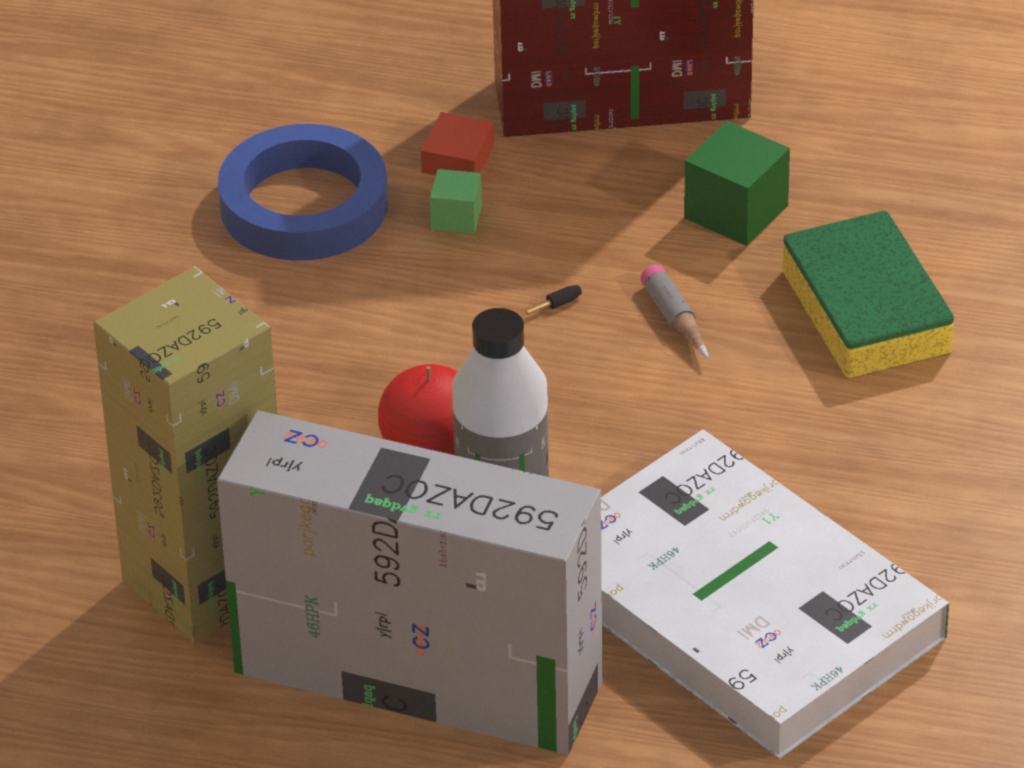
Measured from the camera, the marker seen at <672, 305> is 2.73 metres away.
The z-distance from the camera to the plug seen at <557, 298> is 2.75 metres.
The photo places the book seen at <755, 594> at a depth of 2.52 metres.
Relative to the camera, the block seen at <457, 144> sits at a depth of 2.84 metres.
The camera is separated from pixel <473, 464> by 2.42 metres.
